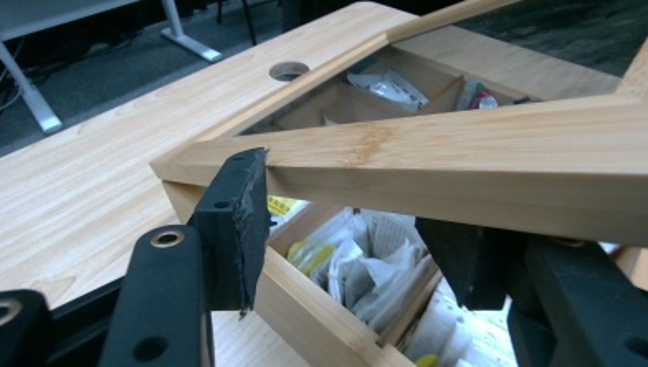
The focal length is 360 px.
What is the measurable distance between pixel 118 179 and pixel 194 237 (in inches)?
11.33

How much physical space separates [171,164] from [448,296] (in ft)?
0.519

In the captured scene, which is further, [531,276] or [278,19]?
[278,19]

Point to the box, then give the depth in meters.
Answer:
(324,318), 0.150 meters

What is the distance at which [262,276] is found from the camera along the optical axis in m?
0.173

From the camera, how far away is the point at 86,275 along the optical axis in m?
0.247

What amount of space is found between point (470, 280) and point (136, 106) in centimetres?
40.7

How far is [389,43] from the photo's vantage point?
0.327 m

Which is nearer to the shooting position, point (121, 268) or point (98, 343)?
point (98, 343)

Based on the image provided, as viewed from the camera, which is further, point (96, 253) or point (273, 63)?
point (273, 63)

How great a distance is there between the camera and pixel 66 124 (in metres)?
1.445

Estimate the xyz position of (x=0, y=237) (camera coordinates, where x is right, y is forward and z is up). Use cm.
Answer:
(-24.8, 26.9, -4.1)

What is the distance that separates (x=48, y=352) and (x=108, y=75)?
2016 millimetres

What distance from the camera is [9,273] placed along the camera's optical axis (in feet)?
0.813

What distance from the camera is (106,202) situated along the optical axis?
0.294 m

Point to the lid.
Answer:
(465, 154)

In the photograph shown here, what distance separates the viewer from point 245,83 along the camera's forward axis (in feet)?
1.392

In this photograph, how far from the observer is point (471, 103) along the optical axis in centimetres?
27.9

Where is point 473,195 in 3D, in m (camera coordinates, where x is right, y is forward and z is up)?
(0.030, 0.072, -0.002)
